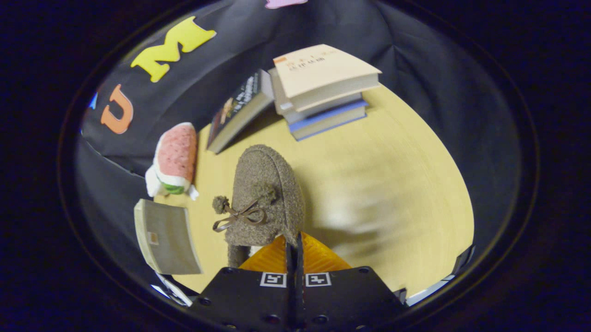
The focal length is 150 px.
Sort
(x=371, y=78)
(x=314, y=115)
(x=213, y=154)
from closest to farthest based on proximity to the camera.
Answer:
(x=371, y=78)
(x=314, y=115)
(x=213, y=154)

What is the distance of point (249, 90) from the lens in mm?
303

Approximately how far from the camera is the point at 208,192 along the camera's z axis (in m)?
0.35

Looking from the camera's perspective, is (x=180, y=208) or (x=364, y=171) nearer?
(x=364, y=171)

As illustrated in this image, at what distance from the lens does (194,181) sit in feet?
1.31

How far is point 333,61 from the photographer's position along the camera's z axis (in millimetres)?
213

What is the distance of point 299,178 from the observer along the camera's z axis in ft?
0.91

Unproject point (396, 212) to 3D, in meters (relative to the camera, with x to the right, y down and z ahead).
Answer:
(0.152, 0.079, 0.187)

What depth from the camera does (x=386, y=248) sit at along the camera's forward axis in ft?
0.53

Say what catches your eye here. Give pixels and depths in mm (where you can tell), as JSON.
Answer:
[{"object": "yellow wooden table", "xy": [397, 193], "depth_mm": 202}, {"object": "brown fuzzy shoe", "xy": [265, 196]}, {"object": "grey booklet", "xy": [165, 237]}, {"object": "leaning book", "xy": [238, 113], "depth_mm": 293}, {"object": "plush toy", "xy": [173, 159], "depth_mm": 333}]

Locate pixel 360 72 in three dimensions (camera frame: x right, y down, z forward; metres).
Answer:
(0.101, -0.184, 0.178)

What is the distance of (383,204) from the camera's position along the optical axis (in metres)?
0.20

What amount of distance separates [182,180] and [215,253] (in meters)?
0.25

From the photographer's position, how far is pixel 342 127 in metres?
0.29

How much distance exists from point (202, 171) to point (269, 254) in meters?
0.42

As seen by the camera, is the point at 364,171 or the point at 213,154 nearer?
the point at 364,171

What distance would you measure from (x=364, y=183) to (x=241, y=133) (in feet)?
1.13

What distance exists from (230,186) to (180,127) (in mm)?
378
